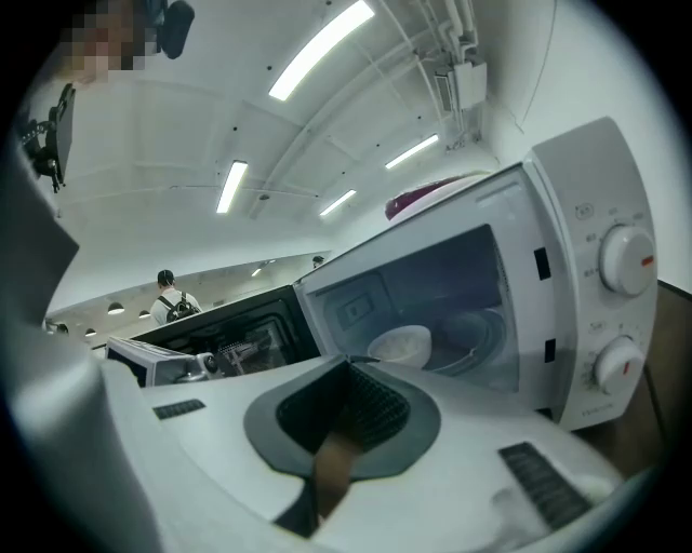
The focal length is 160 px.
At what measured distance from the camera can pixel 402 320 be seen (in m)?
0.45

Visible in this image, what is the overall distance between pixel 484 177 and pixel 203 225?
4.75m

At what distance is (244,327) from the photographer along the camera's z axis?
9.33 inches

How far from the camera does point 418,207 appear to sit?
140mm

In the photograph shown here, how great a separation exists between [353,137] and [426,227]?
3.75m

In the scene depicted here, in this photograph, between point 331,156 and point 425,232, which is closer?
point 425,232

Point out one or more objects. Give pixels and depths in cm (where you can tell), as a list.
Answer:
- open microwave (589, 183)
- bowl (399, 346): 24.0 cm

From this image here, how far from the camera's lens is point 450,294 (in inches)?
14.81

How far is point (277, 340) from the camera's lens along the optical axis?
0.870ft

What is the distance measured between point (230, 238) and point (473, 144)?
6385 mm

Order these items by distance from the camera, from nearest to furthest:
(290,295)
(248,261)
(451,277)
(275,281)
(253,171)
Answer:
(290,295)
(451,277)
(253,171)
(248,261)
(275,281)

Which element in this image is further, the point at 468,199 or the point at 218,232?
the point at 218,232

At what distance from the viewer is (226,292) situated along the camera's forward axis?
159.74 inches

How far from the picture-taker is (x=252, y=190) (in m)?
2.97

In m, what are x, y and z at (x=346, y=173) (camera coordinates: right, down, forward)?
(-0.026, -2.638, 3.784)

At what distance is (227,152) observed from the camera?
200.2cm

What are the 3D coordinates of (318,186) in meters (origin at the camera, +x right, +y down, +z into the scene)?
(-0.762, -2.359, 3.935)

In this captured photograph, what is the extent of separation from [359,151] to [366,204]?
5.579ft
